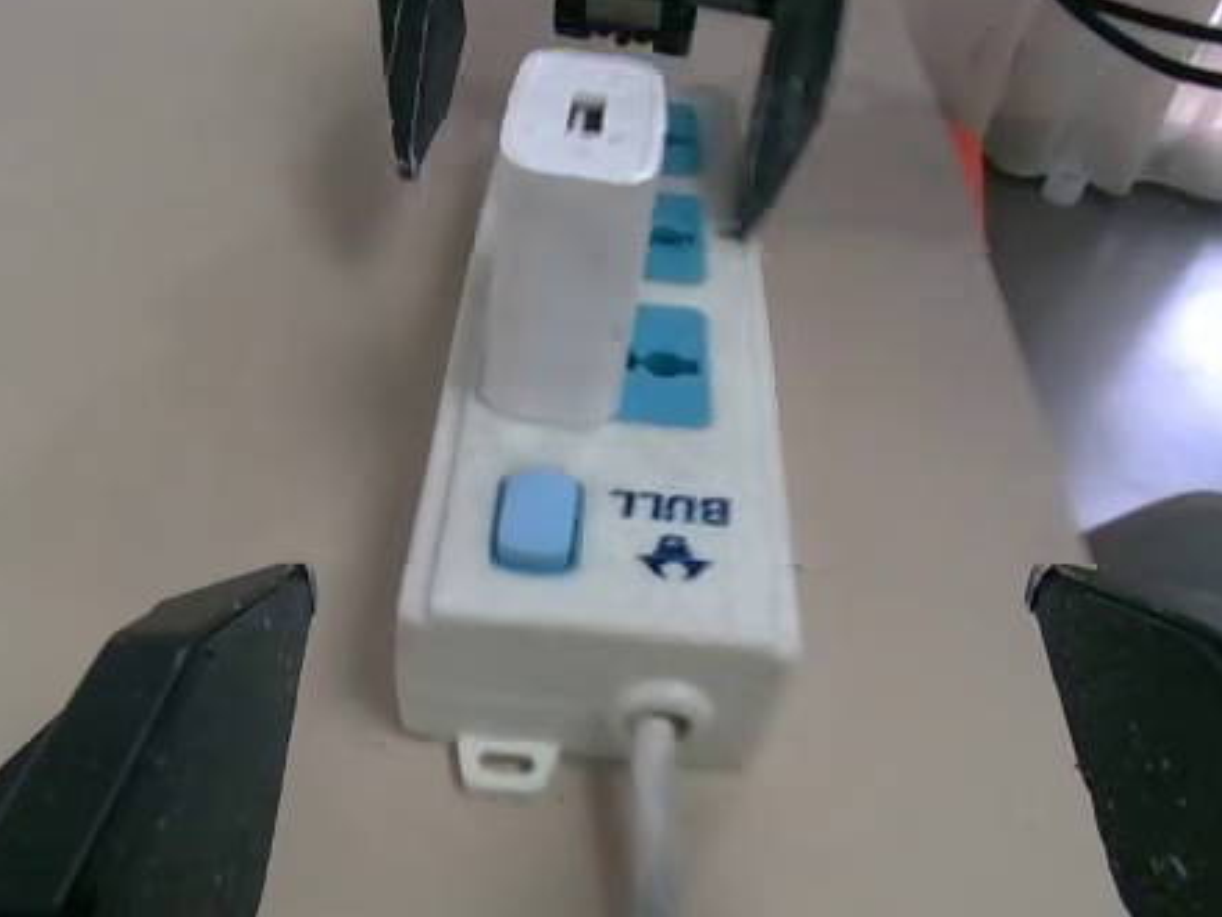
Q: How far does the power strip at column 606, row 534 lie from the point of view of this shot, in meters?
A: approximately 0.162 m
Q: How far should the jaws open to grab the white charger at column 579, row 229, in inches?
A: approximately 0.9 in
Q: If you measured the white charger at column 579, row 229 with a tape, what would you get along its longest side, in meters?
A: approximately 0.055 m
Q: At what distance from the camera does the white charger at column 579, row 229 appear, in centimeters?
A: approximately 14.9 cm
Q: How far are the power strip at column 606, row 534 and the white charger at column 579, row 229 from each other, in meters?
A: approximately 0.044 m
